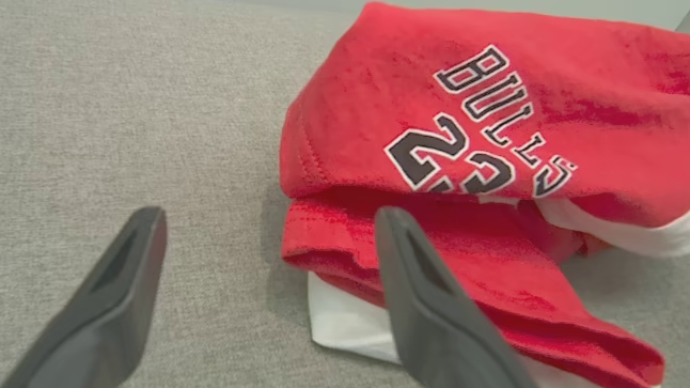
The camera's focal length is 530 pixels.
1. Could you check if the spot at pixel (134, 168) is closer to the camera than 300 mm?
Yep
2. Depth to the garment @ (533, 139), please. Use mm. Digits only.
197
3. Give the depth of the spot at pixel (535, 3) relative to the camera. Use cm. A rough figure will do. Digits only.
97
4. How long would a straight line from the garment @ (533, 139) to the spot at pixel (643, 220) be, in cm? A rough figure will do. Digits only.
5
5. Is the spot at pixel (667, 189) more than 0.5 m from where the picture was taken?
Nope
